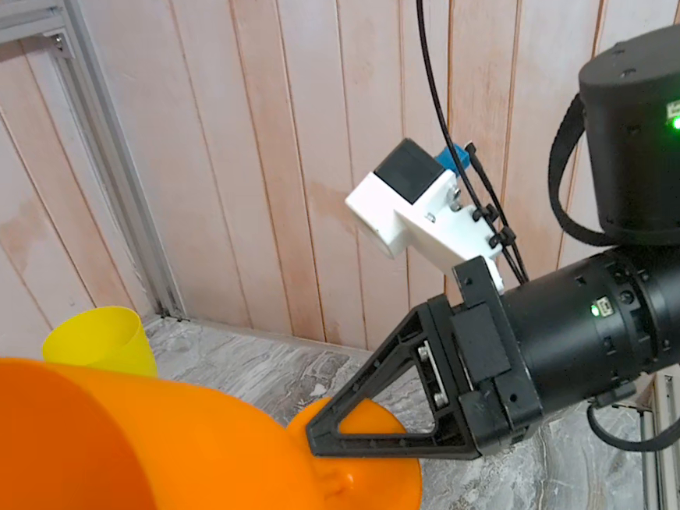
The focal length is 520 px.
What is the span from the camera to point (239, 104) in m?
0.687

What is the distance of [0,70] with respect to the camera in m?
0.669

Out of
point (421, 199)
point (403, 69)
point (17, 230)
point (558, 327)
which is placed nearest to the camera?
point (558, 327)

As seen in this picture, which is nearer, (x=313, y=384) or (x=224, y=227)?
(x=313, y=384)

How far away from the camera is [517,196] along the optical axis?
59.3 centimetres

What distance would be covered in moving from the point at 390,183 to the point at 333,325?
1.789 ft

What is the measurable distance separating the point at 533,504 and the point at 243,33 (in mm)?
568

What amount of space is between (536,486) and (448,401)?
0.368 meters

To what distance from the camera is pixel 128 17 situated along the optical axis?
2.264ft

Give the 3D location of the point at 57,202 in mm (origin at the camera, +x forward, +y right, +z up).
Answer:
(736, -344, 53)

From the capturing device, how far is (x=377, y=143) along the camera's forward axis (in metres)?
0.637

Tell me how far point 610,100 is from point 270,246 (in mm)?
620

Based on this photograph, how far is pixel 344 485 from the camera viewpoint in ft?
0.775

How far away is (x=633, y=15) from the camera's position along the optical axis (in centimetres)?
47.7

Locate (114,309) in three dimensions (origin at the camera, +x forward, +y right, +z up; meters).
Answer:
(0.554, -0.216, -0.056)

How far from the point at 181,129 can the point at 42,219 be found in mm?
195

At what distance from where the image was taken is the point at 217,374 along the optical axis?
706 millimetres

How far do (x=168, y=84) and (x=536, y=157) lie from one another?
449mm

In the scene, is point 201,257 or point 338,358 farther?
point 201,257

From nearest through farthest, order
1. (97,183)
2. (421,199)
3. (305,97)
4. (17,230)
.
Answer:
(421,199)
(305,97)
(17,230)
(97,183)

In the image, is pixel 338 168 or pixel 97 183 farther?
pixel 97 183

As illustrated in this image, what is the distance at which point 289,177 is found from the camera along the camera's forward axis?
0.706 meters

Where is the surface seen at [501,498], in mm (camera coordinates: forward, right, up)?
(493, 166, -234)
